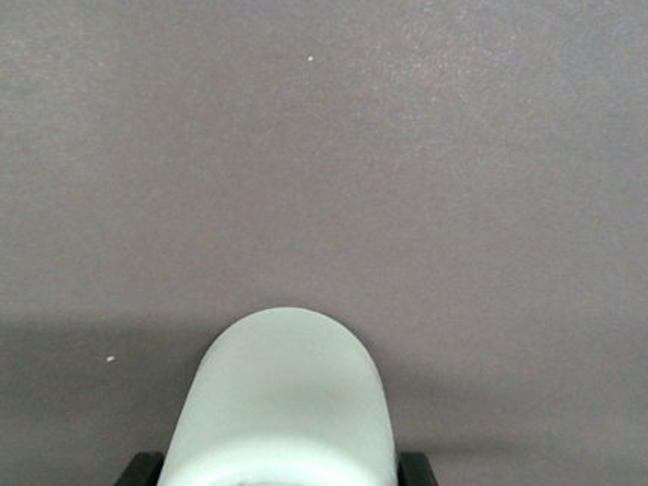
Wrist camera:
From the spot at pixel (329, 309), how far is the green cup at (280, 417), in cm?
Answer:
7.9 cm.
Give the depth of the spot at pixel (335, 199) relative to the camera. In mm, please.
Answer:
198 mm.
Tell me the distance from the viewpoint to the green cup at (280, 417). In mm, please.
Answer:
123 mm.
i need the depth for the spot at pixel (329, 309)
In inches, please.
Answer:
7.9 in.
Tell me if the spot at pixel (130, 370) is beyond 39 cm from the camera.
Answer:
No.
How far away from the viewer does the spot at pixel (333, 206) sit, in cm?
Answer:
19.8 cm.
